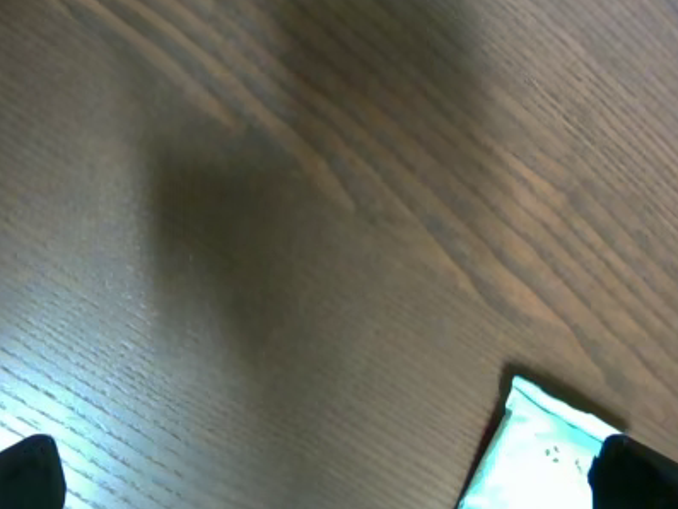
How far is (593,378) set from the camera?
28.6 centimetres

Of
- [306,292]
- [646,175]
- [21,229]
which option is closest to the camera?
[21,229]

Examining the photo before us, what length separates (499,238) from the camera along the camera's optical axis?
271 mm

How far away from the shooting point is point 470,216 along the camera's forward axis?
266 mm

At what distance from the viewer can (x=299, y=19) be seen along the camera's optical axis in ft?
0.797

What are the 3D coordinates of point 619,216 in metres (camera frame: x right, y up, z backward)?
(0.146, 0.020, -0.293)

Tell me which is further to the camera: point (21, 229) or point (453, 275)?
point (453, 275)

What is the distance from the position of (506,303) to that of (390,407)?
0.251 feet

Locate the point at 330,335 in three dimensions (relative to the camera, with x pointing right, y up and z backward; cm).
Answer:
(-0.4, -3.6, -24.4)

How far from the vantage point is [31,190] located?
0.208 metres

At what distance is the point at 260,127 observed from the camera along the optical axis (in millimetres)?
236

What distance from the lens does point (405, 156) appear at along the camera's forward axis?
25.7cm

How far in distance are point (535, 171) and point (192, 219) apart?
0.167 metres

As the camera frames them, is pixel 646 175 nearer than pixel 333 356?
No

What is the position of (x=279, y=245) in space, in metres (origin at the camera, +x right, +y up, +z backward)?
(-0.026, 0.004, -0.238)

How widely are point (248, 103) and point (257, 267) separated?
69 mm

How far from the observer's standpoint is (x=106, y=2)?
0.717ft

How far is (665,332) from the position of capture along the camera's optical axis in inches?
11.87

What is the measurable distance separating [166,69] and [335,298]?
118 mm

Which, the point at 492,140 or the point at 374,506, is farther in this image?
the point at 492,140

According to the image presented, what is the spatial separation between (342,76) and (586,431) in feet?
0.674

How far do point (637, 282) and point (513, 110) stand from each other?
11.4 cm

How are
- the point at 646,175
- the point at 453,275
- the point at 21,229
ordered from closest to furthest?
the point at 21,229 < the point at 453,275 < the point at 646,175
